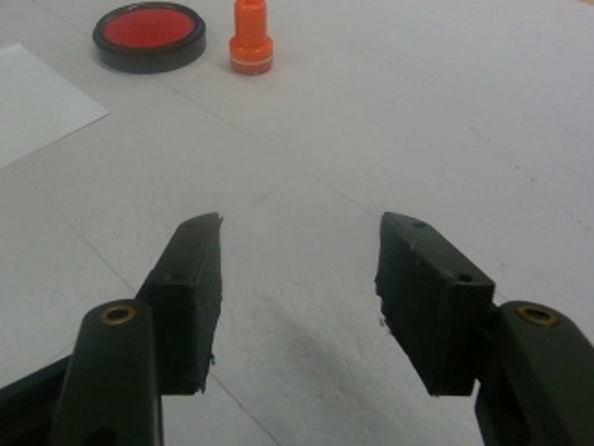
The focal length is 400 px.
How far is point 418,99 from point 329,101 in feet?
0.17

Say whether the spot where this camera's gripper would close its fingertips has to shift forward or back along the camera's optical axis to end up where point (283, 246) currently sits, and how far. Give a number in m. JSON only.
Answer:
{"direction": "forward", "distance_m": 0.049}

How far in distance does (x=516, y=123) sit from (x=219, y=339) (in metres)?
0.19

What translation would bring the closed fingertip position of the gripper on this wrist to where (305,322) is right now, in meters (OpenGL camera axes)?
(0.003, -0.028, -0.029)

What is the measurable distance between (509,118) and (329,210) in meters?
0.12

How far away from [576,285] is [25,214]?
0.732 feet

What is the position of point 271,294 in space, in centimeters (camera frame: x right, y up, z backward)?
(-0.9, -2.6, -14.8)

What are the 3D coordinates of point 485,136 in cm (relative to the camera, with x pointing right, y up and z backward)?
(9.7, 4.5, -21.6)

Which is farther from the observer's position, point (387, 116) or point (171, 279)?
point (387, 116)

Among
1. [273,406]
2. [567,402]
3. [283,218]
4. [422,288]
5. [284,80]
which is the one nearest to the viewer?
[567,402]

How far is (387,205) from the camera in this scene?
0.18m

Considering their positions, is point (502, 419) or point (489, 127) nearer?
point (502, 419)

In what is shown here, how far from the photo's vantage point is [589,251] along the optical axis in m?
0.17

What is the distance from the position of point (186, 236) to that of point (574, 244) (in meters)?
0.16

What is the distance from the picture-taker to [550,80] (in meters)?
0.26

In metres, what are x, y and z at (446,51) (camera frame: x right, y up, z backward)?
(0.097, 0.112, -0.271)

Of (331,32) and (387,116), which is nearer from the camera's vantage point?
(387,116)

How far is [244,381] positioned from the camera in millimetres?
128

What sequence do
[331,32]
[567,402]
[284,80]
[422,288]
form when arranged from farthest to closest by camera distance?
[331,32] → [284,80] → [422,288] → [567,402]

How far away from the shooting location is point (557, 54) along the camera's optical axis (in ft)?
0.91

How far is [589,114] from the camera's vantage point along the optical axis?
235 mm

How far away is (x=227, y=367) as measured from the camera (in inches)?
5.12

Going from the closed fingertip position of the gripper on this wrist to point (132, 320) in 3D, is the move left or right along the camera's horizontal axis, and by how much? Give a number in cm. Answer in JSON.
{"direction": "left", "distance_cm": 2.6}

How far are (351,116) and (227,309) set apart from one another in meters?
0.13

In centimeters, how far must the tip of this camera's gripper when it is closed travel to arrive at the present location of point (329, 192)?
7.4

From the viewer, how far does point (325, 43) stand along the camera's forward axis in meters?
0.27

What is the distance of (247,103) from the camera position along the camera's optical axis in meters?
0.22
